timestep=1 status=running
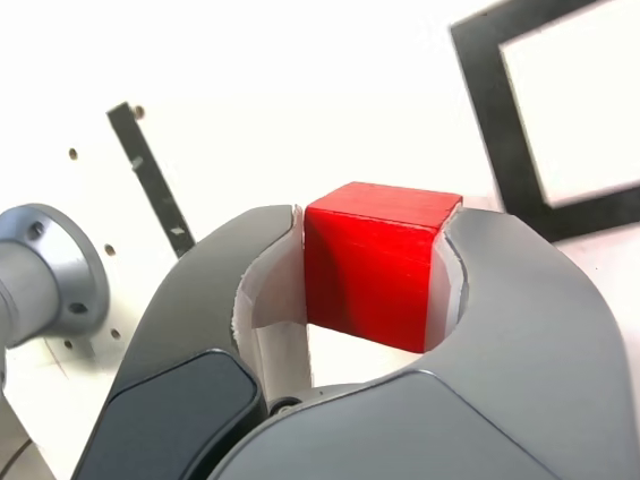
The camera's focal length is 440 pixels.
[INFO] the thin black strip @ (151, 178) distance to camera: 27 centimeters.
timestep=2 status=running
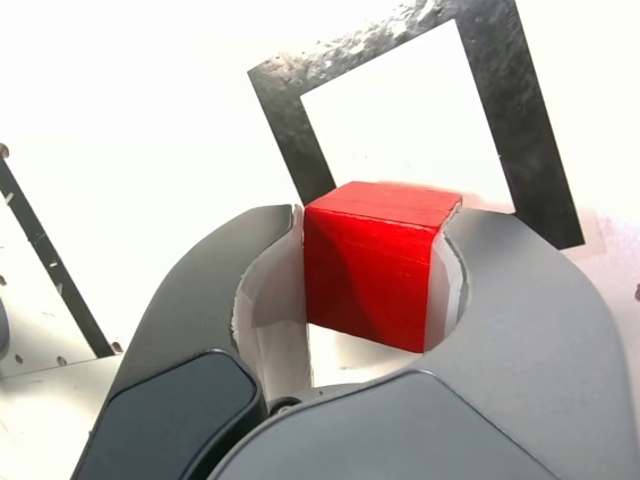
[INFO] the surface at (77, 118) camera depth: 22 centimeters.
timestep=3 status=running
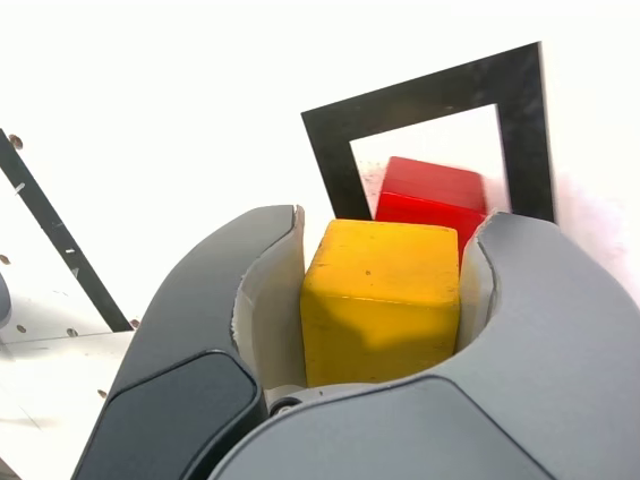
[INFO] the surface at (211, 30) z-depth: 19 centimeters.
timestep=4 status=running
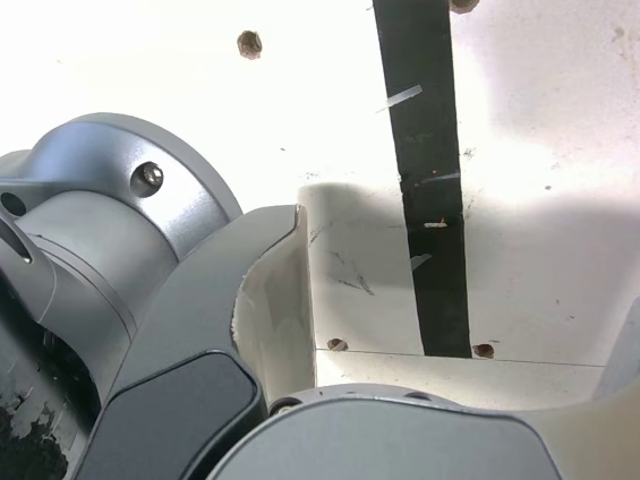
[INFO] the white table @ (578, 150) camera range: 14 centimeters.
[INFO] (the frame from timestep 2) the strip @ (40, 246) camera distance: 27 centimeters.
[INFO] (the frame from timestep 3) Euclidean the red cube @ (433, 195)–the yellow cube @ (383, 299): 8 centimeters.
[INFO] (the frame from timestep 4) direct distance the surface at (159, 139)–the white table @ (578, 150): 14 centimeters.
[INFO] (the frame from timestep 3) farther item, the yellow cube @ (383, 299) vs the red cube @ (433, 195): The red cube.
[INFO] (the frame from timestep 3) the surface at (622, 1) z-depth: 16 centimeters.
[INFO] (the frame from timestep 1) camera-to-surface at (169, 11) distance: 23 centimeters.
